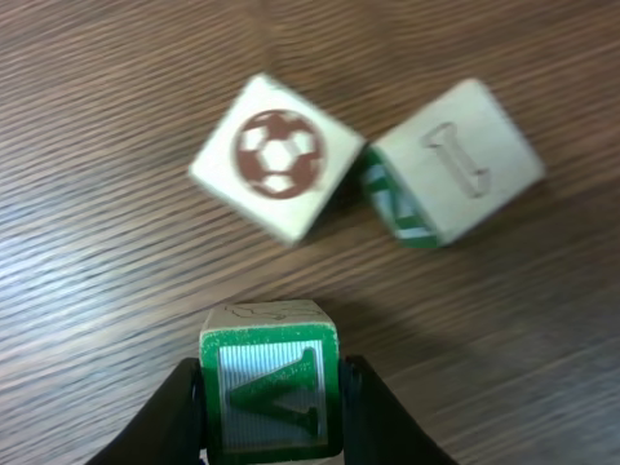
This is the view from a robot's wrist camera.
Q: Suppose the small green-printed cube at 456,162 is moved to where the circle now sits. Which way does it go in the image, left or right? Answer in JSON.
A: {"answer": "left"}
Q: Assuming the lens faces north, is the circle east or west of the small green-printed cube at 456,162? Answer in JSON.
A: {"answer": "west"}
